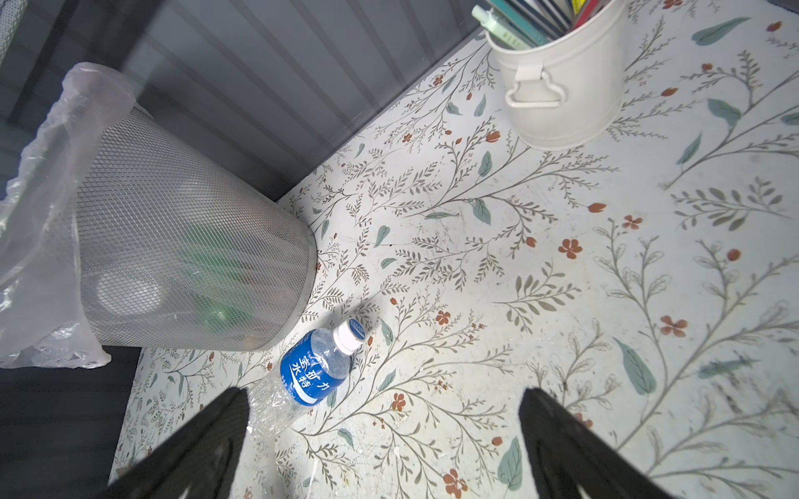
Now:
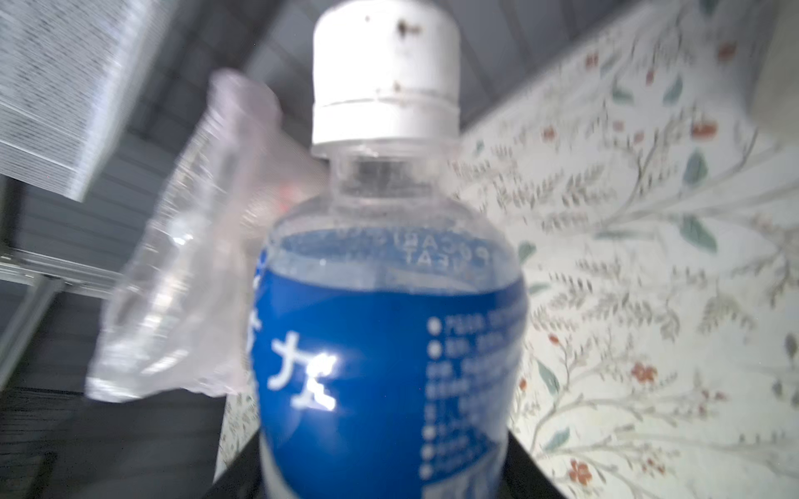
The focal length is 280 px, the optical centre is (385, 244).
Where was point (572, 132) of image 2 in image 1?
[421, 137]
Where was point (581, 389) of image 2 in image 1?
[406, 337]
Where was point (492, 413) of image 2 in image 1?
moved
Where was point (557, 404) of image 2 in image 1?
[390, 352]
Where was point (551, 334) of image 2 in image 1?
[392, 297]
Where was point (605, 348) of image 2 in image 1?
[423, 303]
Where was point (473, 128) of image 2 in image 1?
[360, 132]
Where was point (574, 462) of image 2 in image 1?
[396, 395]
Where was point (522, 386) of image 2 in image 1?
[369, 342]
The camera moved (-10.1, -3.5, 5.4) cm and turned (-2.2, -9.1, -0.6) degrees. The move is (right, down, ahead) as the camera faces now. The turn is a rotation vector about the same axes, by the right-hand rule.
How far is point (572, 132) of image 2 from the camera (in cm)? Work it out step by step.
Match in image 1: (421, 137)
Lens distortion: small
With the camera's turn undone = (421, 137) rotated by (2.2, 9.1, 0.6) degrees = (470, 121)
Disparity in x = 470 - 572 = -102 px
Pixels from centre = 470 - 385 = 85 px
Depth = (focal length * move right - pixels from centre * move ahead) / disparity = (280 * (-10.1) - 85 * 5.4) / (-102) = (-2828 - 459) / (-102) = -3287 / (-102) = 32.2 cm
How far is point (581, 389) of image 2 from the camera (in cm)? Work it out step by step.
Match in image 1: (406, 337)
Lens distortion: small, but non-square pixels can throw off triangulation
Depth ≈ 24.1 cm
